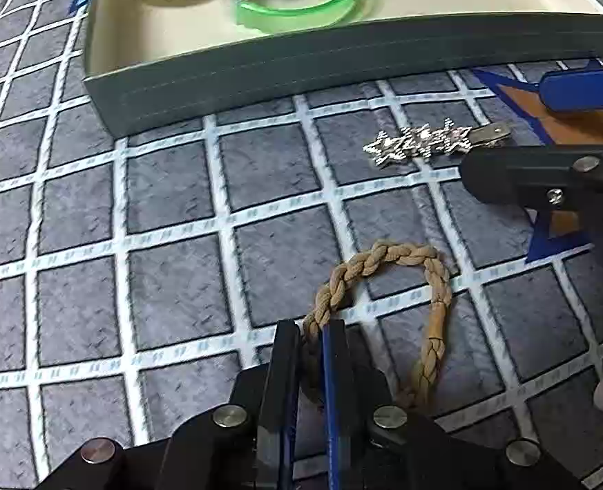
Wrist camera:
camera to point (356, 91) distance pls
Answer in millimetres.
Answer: 178 mm
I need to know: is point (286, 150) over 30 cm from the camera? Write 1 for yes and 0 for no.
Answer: 0
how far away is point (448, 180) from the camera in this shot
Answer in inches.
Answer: 6.2 in
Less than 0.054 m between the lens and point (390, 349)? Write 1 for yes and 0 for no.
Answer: 0
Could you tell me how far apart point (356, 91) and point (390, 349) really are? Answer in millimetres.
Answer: 111 mm
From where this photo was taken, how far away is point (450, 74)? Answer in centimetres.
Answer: 18.7 cm
